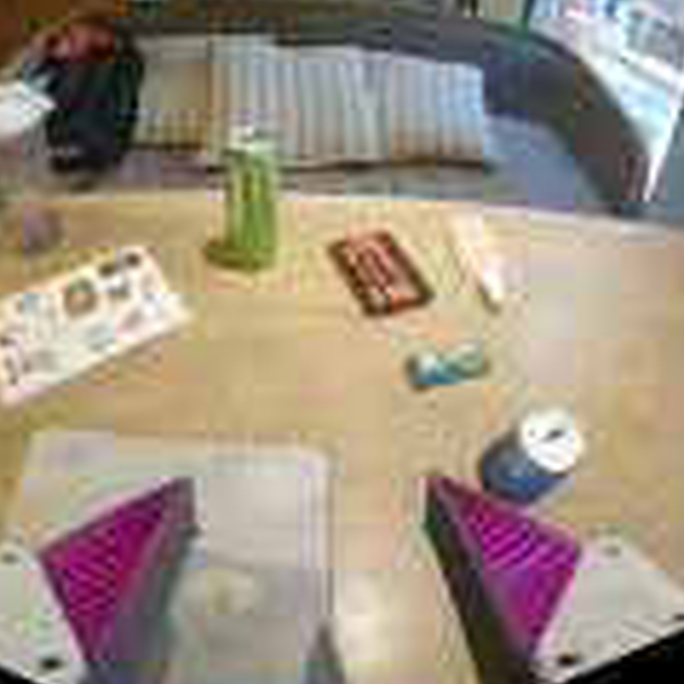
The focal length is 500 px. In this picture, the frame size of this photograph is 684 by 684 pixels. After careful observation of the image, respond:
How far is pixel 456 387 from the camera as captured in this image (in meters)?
0.473

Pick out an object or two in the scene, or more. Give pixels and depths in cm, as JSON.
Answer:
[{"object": "dark lidded cup", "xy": [20, 158], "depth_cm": 44.4}, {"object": "printed sheet", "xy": [83, 319], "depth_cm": 48.2}, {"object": "red-brown packet", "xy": [382, 267], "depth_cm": 55.4}, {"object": "green bottle", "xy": [244, 198], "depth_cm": 48.4}, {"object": "grey sofa", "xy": [543, 71], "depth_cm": 132.9}, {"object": "mouse", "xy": [537, 456], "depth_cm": 37.9}]

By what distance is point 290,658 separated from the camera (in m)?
0.296

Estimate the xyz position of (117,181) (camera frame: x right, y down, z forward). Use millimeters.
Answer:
(-542, -385, 1092)

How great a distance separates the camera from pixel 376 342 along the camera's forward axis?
1.646ft

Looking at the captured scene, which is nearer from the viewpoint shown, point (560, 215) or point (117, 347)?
point (117, 347)

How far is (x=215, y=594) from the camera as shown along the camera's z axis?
32.1cm

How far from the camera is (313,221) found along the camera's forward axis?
0.629m

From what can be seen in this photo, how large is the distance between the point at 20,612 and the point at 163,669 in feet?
0.903

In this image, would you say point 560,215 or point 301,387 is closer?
point 301,387

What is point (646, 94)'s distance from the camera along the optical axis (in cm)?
147.3

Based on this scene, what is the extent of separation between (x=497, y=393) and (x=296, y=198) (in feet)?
1.236

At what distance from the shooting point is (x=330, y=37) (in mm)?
1317

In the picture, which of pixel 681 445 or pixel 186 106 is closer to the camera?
pixel 681 445

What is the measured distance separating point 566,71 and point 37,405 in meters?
1.593

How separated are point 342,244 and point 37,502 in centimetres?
42.2

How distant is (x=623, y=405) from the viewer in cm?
47.2

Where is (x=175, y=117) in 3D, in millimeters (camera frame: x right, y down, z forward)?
(-436, -588, 1183)
